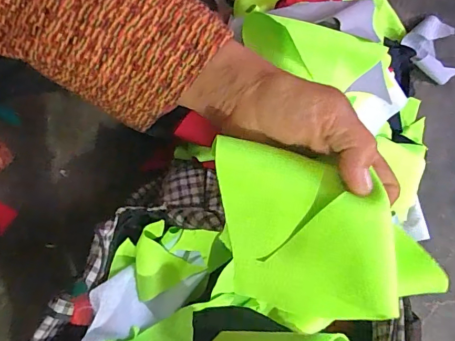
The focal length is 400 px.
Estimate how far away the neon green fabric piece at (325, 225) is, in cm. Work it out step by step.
Opposite edges: (226, 222), (448, 278)
Physical size: about 14.1 cm
Apparent size = sqrt((448 - 226)^2 + (278 - 222)^2) = 229 px
Depth = focal length * physical size / apparent size = 400 * 14.1 / 229 = 24.6 cm
